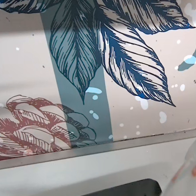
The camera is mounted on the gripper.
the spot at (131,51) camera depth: 39.8 cm
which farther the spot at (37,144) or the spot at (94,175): The spot at (37,144)
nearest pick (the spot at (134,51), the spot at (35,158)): The spot at (134,51)
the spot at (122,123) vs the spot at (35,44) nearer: The spot at (35,44)
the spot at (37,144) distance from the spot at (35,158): 2.7 cm
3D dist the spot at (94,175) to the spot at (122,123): 11.7 cm
